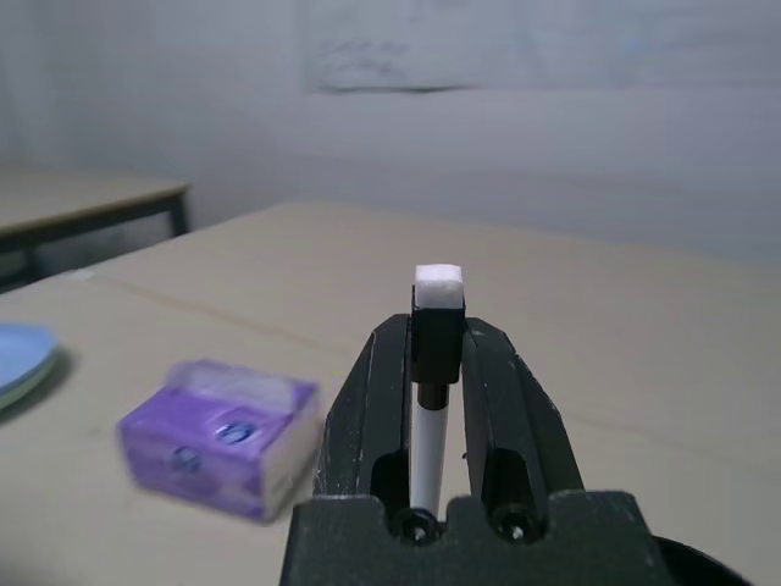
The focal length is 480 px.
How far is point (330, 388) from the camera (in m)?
0.497
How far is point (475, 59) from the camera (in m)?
1.172
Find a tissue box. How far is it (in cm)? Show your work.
Location: (226, 436)
Edge pixels: (136, 407), (310, 459)
Size in pixels = √((310 − 136)² + (459 − 407)²) = 182 px
Real size ≈ 13.8 cm
Distance = focal length × real size / size in pixels = 480 × 13.8 / 182 = 36.4 cm
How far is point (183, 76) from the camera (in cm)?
171.2
